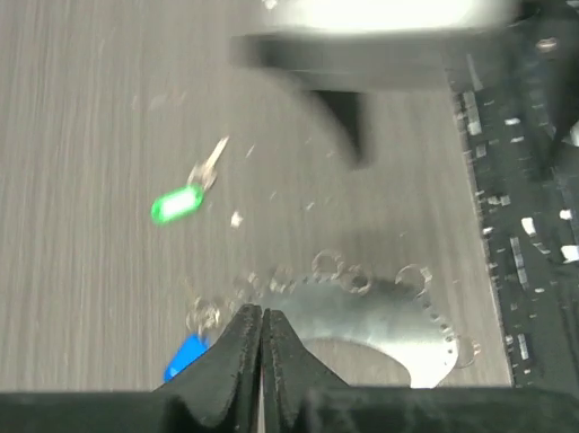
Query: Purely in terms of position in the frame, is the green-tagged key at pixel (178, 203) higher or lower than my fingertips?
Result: higher
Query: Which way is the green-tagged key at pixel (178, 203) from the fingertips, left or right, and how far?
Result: 3.0 inches left
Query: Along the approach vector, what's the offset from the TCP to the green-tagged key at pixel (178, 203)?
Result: ~9.2 inches
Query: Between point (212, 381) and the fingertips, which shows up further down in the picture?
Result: point (212, 381)
